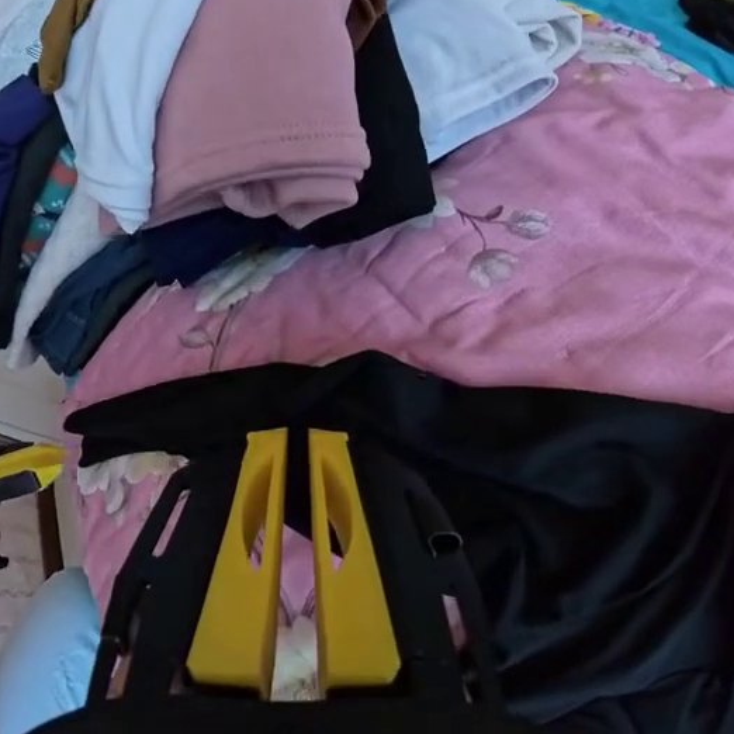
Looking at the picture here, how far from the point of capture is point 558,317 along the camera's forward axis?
0.311 m

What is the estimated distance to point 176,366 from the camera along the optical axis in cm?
43.7

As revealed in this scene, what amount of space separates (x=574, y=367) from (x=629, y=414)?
54mm

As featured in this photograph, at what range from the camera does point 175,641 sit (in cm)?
5.0

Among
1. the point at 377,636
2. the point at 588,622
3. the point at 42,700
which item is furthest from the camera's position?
the point at 42,700

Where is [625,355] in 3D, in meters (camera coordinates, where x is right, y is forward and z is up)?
(0.199, 0.278, 0.015)

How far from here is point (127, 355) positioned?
19.66 inches

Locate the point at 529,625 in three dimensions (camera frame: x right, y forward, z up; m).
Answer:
(0.114, 0.215, -0.159)

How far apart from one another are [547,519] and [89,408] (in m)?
0.569

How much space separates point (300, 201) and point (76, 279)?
1.612 ft

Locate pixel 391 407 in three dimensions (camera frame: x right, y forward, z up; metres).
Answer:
(0.019, 0.307, -0.030)

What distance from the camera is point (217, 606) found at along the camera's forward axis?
5.9cm

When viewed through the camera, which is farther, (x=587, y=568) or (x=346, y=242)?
(x=346, y=242)

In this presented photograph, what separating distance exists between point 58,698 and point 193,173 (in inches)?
27.06

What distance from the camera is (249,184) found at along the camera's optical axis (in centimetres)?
27.1

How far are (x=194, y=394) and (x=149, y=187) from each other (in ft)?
0.712

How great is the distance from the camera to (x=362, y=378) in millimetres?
327

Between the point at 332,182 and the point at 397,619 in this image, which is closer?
the point at 397,619

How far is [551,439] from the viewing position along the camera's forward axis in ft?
0.849

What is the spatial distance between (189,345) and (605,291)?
43.5 cm

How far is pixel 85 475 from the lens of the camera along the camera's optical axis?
0.438m

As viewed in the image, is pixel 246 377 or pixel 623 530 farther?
pixel 246 377

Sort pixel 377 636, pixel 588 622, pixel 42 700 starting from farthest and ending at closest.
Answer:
1. pixel 42 700
2. pixel 588 622
3. pixel 377 636
